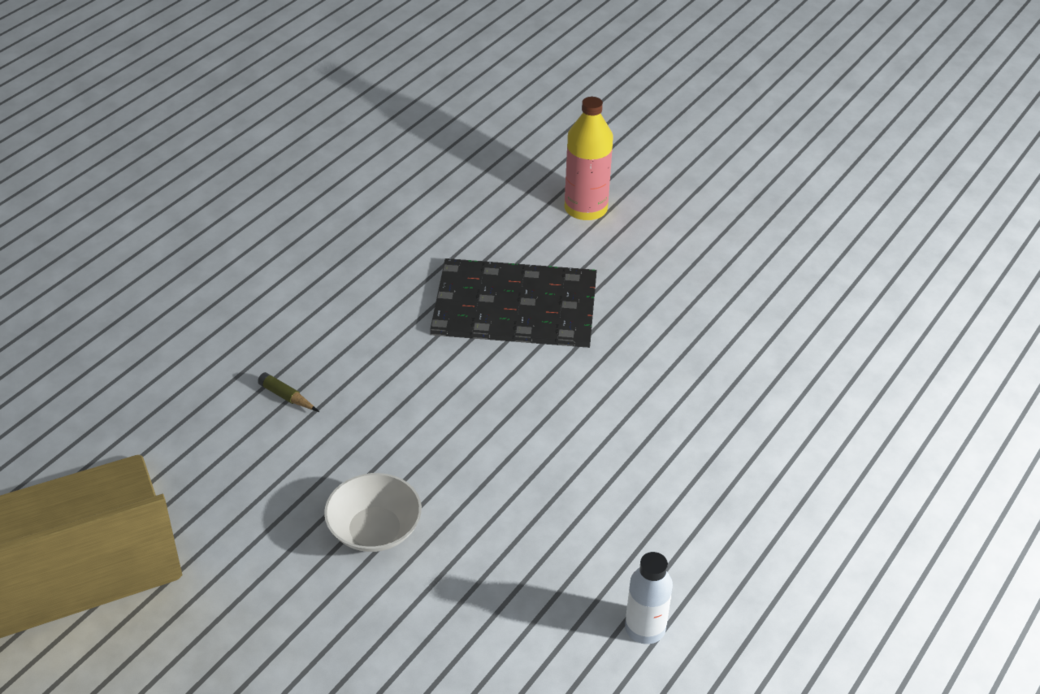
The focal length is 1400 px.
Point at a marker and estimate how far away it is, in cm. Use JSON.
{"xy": [283, 391], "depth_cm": 184.8}
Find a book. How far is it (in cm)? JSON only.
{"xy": [515, 302], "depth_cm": 198.9}
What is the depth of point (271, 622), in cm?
160.7
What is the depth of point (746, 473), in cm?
178.0
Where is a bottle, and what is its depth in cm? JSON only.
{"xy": [648, 600], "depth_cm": 153.6}
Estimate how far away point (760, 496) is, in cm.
175.3
